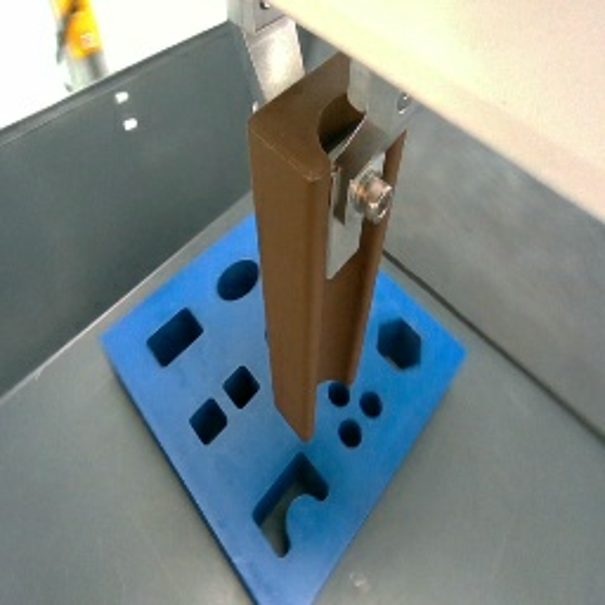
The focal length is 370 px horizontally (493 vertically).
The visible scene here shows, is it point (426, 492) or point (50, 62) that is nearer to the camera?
point (426, 492)

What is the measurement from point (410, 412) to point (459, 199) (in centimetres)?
20.3

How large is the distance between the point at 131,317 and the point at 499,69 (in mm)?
319

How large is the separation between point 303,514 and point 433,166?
0.313 meters

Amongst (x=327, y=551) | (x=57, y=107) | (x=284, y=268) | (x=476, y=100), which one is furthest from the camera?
(x=57, y=107)

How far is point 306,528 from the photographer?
25.1cm

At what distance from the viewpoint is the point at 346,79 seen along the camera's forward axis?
0.122 metres

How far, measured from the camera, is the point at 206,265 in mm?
357

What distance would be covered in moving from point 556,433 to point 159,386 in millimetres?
366

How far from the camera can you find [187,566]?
0.921 ft

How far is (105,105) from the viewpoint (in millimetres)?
333

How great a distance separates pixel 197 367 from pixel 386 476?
0.162m

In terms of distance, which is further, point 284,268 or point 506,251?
point 506,251

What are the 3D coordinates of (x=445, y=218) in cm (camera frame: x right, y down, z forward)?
(16.6, -7.0, 40.8)

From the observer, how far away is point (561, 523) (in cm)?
31.1

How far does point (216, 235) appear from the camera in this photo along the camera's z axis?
446 mm

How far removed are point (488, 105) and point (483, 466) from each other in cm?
32.9

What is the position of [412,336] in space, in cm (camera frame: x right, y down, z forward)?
(10.8, 2.4, 34.1)

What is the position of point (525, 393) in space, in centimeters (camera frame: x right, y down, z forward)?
(23.1, 6.9, 36.8)

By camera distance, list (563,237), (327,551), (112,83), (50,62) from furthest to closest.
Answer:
1. (50,62)
2. (563,237)
3. (112,83)
4. (327,551)

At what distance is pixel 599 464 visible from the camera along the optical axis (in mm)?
337

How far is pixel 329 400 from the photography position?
0.297 meters

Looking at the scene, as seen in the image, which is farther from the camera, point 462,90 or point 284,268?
point 284,268
